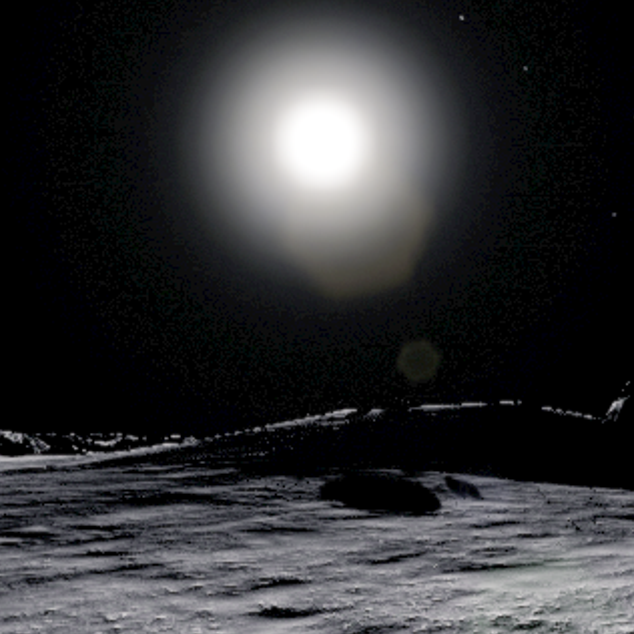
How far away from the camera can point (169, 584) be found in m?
7.00

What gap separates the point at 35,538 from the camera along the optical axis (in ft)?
33.6

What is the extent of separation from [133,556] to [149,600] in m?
2.32

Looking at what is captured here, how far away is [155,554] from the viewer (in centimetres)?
864

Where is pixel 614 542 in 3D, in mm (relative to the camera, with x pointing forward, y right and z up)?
(7080, 3663, -2800)

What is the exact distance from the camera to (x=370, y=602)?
5.69 metres

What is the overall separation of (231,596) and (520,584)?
9.43 ft

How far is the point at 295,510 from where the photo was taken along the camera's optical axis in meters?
11.3

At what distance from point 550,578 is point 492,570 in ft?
2.74

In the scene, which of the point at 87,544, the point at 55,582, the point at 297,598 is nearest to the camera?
the point at 297,598

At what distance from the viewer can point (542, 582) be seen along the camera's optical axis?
219 inches

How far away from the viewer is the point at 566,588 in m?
5.21

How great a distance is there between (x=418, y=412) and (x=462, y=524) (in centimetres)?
1311

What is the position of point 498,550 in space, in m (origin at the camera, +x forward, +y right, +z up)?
(7.46, 2.27, -2.96)

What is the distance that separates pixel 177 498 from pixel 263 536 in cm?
439

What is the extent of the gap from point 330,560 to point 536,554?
8.24ft

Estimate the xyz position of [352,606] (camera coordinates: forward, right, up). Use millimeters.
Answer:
(5625, 317, -2696)

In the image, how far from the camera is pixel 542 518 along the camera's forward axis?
9.37m

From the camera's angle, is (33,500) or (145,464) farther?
(145,464)

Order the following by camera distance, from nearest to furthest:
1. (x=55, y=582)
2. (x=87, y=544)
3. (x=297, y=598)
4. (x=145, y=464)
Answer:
(x=297, y=598)
(x=55, y=582)
(x=87, y=544)
(x=145, y=464)

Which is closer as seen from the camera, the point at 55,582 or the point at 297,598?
the point at 297,598

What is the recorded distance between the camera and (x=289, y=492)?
13.4 metres

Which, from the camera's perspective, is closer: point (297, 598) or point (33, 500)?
point (297, 598)
